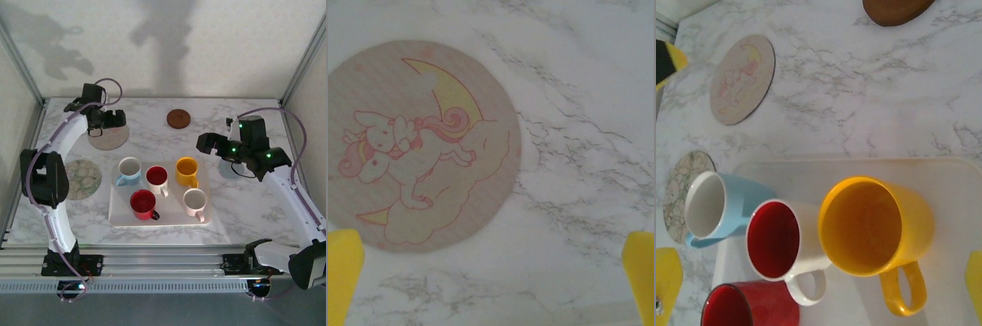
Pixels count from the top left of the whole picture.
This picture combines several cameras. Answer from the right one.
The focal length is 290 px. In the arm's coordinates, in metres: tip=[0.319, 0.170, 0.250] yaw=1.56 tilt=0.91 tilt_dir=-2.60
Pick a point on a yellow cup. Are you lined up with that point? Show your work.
Yellow cup: pixel (875, 227)
Spot straight below the gripper: (961, 251)
Gap right in the picture: about -0.084 m
Gap up in the picture: about 0.025 m
Picture right, in the arm's axes = (cos(yaw), sin(yaw)) = (cos(1.56), sin(1.56)) = (0.011, 1.000)
Picture up, in the arm's axes = (-sin(yaw), cos(yaw)) = (-1.000, 0.011)
Move = gap right * picture right + gap up * picture up = -0.084 * (0.011, 1.000) + 0.025 * (-1.000, 0.011) = (-0.026, -0.084) m
New position = tip + move = (0.319, 0.170) + (-0.026, -0.084) = (0.293, 0.086) m
Length of the move = sqrt((-0.026)^2 + (-0.084)^2) = 0.088 m
Lined up (within 0.02 m)? 0.088 >= 0.02, so no
